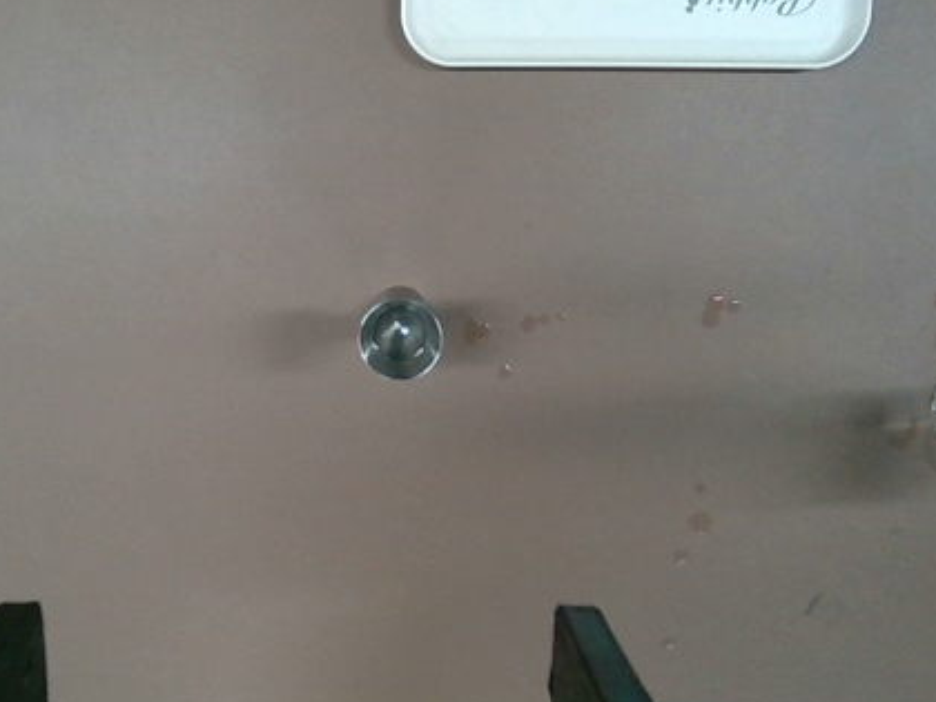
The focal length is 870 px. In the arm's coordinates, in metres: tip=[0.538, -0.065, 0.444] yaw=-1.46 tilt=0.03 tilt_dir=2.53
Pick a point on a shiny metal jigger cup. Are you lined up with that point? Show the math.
Shiny metal jigger cup: at (402, 333)
Where the gripper would land: (352, 347)
Offset right in the image ≈ 0.033 m
Offset up in the image ≈ 0.016 m
Image right, in the arm's axes = (cos(yaw), sin(yaw)) = (cos(-1.46), sin(-1.46)) = (0.111, -0.994)
Image up, in the arm's axes = (-sin(yaw), cos(yaw)) = (0.994, 0.111)
Move = offset right × image right + offset up × image up = 0.033 × (0.111, -0.994) + 0.016 × (0.994, 0.111) = (0.020, -0.031) m
New position = tip + move = (0.538, -0.065) + (0.020, -0.031) = (0.558, -0.096) m
Length of the move = √(0.020² + (-0.031)²) = 0.037 m
Lined up (within 0.02 m)? 0.037 ≥ 0.02, so no
